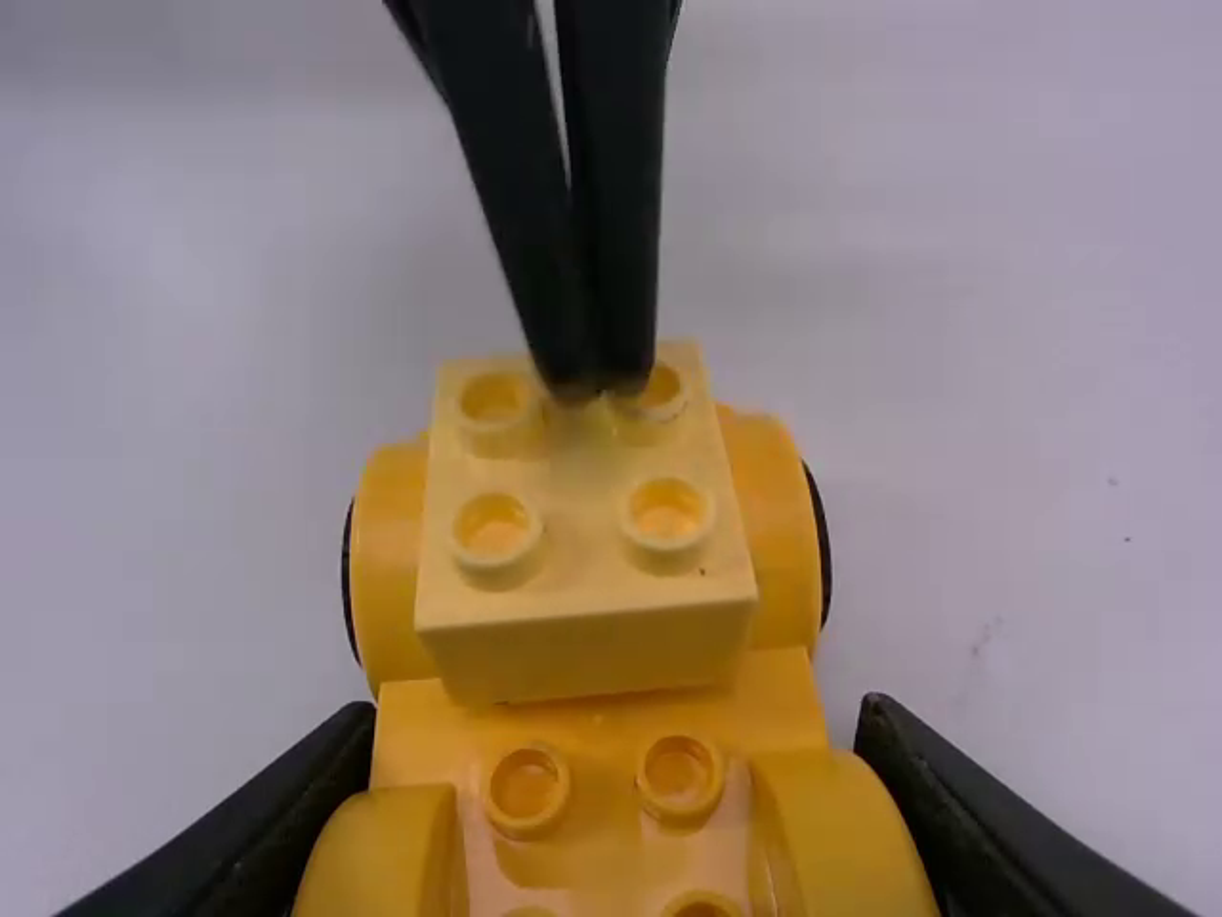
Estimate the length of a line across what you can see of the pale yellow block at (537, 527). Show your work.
Real size ≈ 3.2 cm
Edge pixels: (420, 538), (740, 510)
Size in the image = √((740 - 420)² + (538 - 510)²) = 321 px
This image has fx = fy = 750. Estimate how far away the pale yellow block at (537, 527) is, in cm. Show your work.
Distance = focal length · real size / size in the image = 750 · 3.2 / 321 = 7.5 cm
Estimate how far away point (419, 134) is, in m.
0.202
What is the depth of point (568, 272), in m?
0.063
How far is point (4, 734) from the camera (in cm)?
10.6
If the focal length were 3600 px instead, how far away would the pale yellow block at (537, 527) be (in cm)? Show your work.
Distance = focal length · real size / size in the image = 3600 · 3.2 / 321 = 35.9 cm
